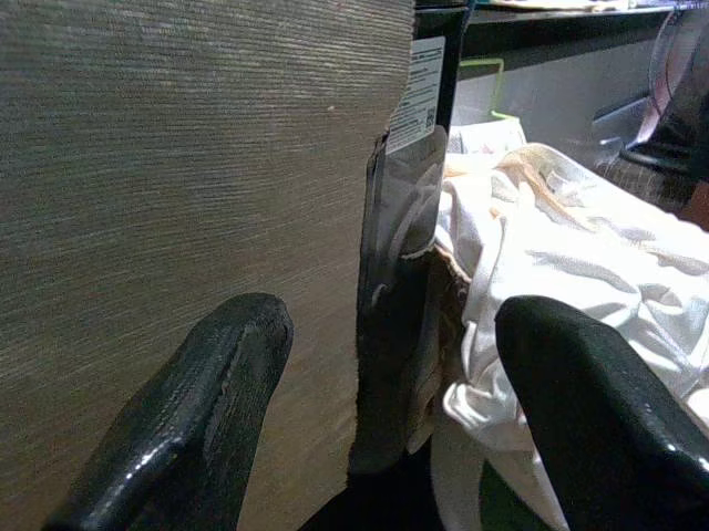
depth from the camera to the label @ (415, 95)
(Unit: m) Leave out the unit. 0.237
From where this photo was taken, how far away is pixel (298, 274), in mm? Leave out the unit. 198
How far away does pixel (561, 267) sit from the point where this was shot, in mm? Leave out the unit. 310
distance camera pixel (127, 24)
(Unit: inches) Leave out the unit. 4.3
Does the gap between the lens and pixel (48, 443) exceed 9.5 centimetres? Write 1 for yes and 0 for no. 1
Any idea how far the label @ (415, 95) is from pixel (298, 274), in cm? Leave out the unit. 11.7
